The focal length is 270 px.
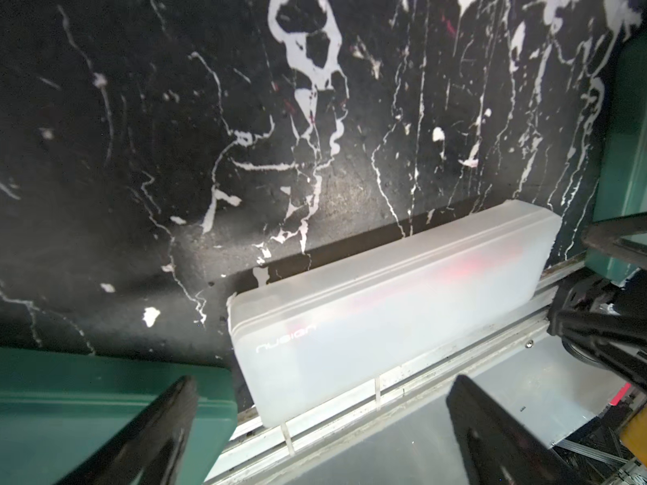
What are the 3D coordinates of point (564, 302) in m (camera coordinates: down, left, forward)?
(0.054, -0.233, 0.261)

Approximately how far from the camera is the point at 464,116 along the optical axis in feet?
0.435

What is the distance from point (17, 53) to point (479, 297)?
0.212 m

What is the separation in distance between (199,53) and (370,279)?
10.6 cm

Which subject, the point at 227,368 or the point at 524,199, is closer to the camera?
the point at 227,368

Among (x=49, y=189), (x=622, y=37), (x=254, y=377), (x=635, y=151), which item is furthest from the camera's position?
(x=635, y=151)

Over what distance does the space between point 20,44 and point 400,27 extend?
0.117m

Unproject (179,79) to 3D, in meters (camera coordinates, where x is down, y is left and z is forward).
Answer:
(-0.049, 0.046, 0.085)

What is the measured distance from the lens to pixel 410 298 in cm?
14.1

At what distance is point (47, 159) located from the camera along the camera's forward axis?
82mm

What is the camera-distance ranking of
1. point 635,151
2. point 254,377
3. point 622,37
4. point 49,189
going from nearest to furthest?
point 49,189, point 254,377, point 622,37, point 635,151

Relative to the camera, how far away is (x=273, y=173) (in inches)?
4.33

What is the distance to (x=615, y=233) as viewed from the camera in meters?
0.143

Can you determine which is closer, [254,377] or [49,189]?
[49,189]

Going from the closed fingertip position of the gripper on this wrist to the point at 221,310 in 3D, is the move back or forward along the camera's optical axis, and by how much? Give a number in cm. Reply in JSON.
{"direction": "forward", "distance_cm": 3.4}

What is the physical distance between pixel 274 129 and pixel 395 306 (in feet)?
0.320

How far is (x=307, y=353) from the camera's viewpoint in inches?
5.06

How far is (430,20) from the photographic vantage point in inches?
4.15

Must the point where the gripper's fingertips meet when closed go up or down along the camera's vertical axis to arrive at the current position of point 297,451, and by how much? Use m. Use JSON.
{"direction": "down", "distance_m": 0.103}

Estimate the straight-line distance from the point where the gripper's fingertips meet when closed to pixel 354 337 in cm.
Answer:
4.5

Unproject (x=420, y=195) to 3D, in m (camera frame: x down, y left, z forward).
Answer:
(-0.024, -0.052, 0.144)

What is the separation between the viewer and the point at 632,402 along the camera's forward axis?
0.620 metres

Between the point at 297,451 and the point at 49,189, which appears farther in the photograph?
the point at 297,451

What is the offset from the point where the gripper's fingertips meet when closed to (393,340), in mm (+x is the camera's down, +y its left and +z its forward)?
(3, -39, 56)

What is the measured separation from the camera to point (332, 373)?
0.145 m

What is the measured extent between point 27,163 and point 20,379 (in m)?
0.071

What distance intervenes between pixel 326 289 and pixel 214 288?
0.051 meters
